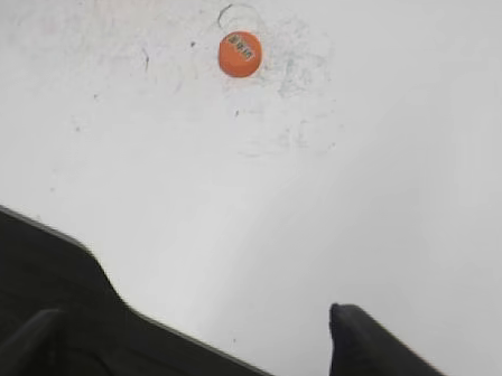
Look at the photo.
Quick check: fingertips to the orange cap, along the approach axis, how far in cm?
28.8 cm ahead.

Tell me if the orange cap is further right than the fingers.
Yes.

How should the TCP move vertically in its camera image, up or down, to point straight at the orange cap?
Should be up.

